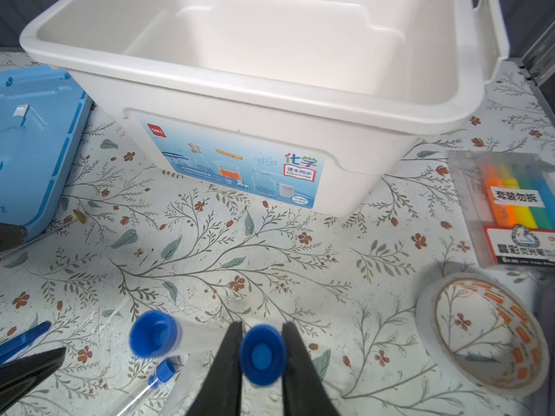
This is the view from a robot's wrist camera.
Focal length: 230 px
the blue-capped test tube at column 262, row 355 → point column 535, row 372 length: 25.9 cm.
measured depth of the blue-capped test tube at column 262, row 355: 7.5 cm.
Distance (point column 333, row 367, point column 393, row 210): 17.5 cm.
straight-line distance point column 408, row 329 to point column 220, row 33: 41.4 cm.
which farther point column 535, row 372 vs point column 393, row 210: Point column 393, row 210.
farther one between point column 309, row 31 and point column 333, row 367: Point column 309, row 31.
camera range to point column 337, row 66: 32.3 cm.
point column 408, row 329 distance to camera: 23.7 cm.
